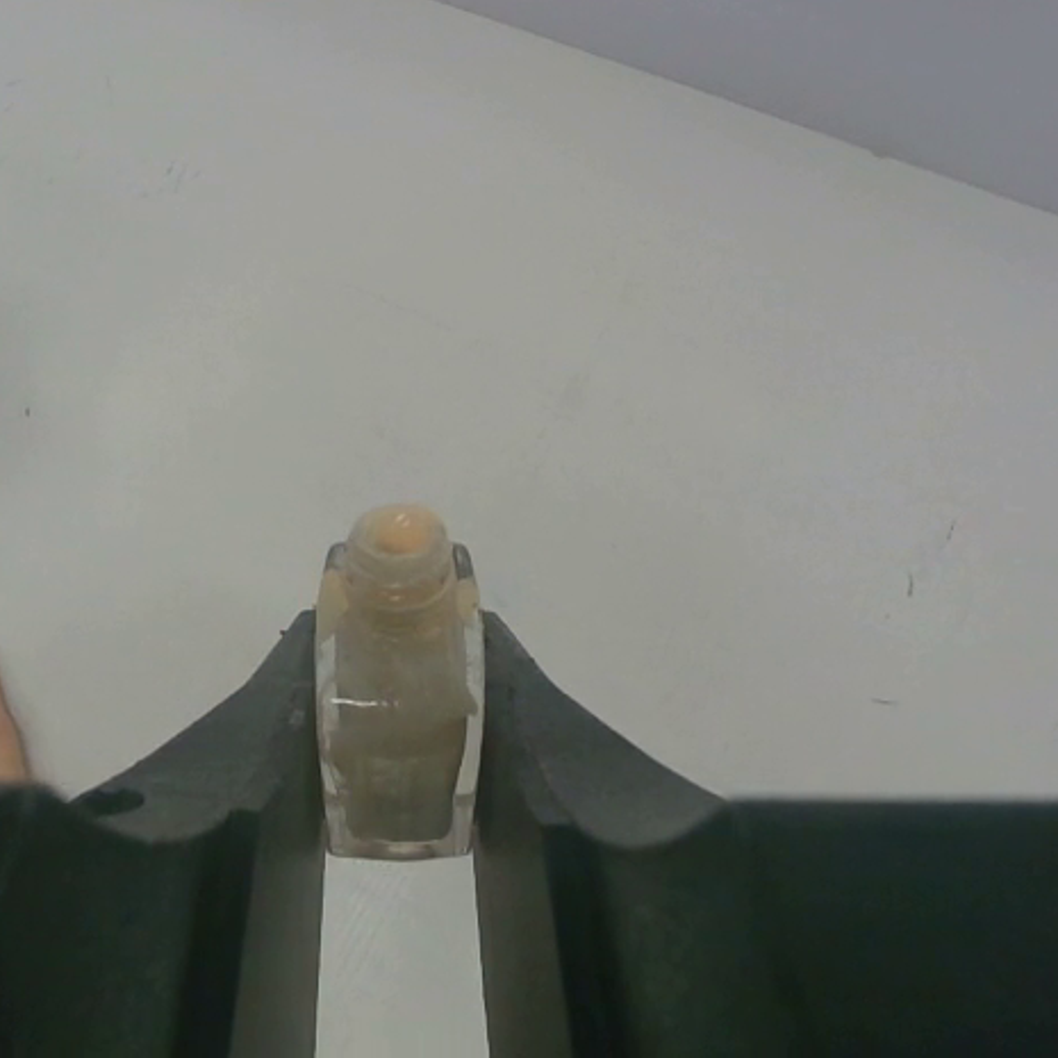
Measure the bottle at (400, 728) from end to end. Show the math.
Actual size ~ 4.7 cm
Opposite edges: (400, 506), (400, 858)
Apparent size = 858 - 506 = 352 px
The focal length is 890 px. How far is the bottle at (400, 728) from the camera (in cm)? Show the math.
Depth = focal length * actual size / apparent size = 890 * 4.7 / 352 = 11.9 cm
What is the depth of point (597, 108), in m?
0.618
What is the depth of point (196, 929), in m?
0.055
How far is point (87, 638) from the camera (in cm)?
49.9
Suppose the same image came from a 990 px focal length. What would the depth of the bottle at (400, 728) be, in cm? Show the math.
Depth = focal length * actual size / apparent size = 990 * 4.7 / 352 = 13.2 cm
